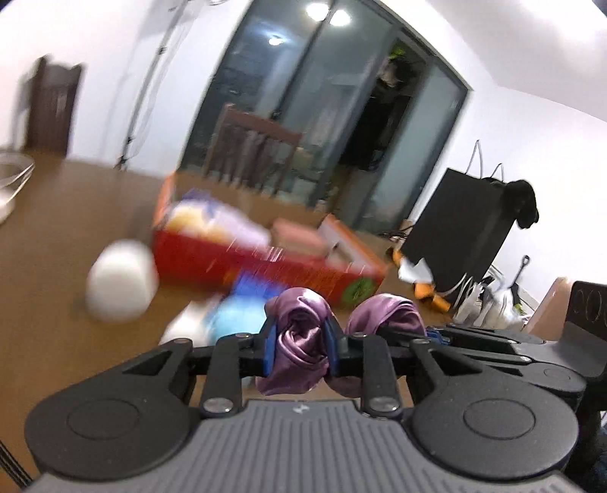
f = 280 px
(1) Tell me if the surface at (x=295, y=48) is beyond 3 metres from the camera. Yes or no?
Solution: no
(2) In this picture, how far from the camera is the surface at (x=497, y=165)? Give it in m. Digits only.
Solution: 2.27
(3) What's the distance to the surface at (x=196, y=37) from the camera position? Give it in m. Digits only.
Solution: 1.31
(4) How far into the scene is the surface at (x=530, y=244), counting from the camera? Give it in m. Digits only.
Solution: 2.02
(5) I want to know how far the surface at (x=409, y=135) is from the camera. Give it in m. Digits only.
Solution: 2.40
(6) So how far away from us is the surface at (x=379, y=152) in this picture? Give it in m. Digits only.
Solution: 2.47
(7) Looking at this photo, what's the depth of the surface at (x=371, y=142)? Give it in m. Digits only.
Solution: 2.43
